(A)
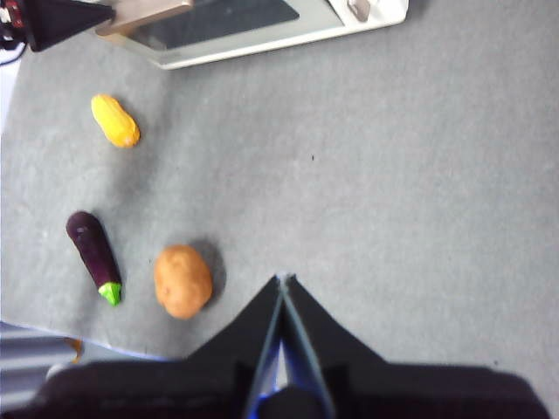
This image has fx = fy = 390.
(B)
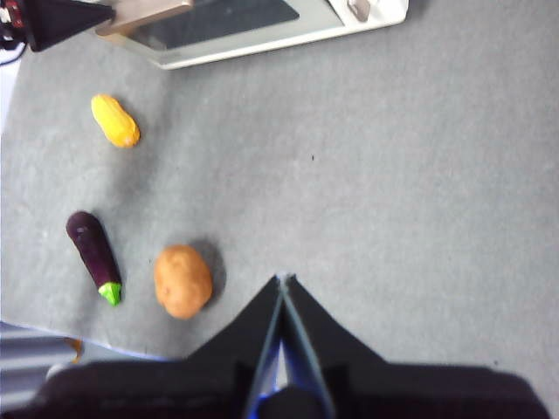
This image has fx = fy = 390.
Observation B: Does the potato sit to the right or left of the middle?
Left.

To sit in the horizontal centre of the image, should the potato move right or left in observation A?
Right.

